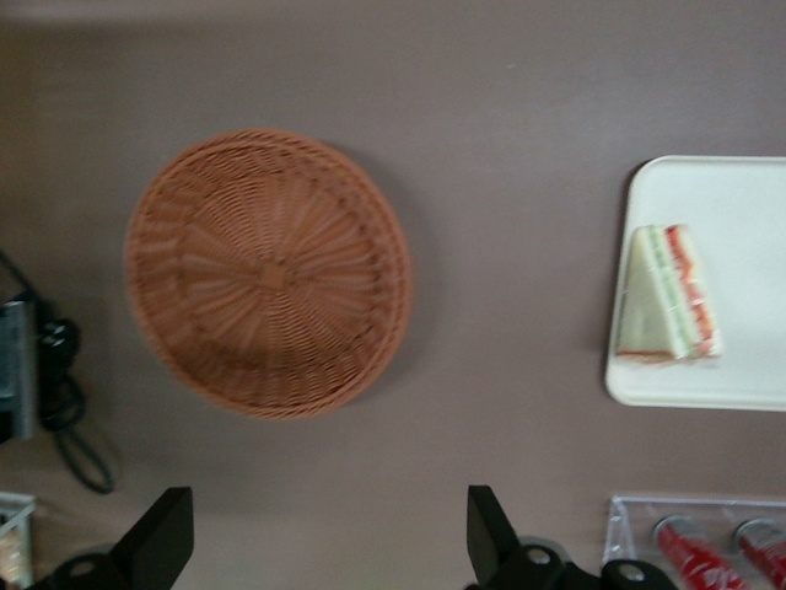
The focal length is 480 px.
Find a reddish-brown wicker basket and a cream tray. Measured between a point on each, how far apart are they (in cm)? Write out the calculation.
Reddish-brown wicker basket: at (268, 273), depth ≈ 51.8 cm
Cream tray: at (737, 375), depth ≈ 52.1 cm
Difference across the image ≈ 52.7 cm
Depth difference = 52.1 - 51.8 = 0.3 cm
Straight-line distance = √(difference across the image² + depth difference²) = √(52.7² + 0.3²) = 52.7 cm
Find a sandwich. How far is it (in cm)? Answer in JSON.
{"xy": [668, 295], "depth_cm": 45.5}
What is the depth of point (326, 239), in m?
0.505
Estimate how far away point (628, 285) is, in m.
0.505
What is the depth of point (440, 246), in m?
0.512
